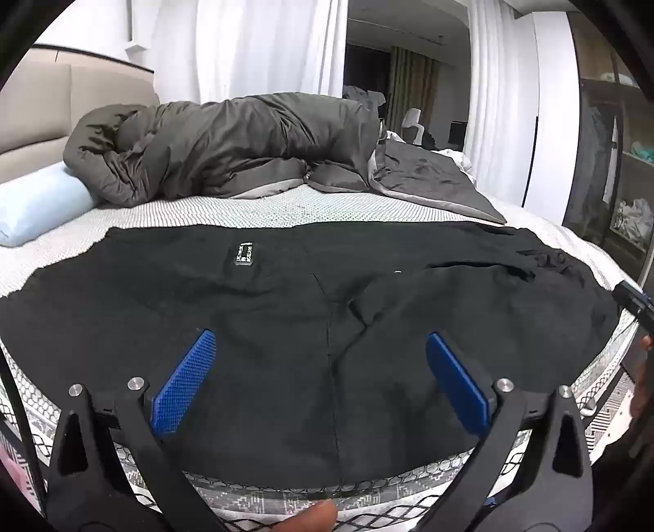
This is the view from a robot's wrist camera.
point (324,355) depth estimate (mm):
181
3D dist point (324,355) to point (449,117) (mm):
4445
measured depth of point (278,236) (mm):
395
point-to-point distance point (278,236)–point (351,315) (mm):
214
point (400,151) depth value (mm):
1051
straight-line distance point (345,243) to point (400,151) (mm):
906
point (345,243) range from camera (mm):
383
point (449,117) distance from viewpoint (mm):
3181
